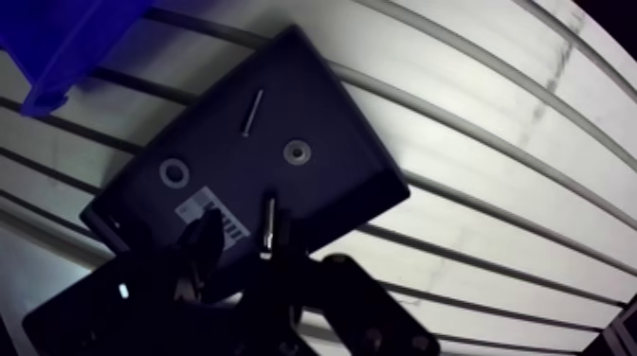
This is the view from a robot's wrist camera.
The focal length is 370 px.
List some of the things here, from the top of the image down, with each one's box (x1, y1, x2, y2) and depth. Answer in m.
blue plastic bin: [0, 0, 153, 116], 0.195 m
metal washer: [283, 139, 312, 166], 0.237 m
metal washer: [159, 158, 190, 189], 0.238 m

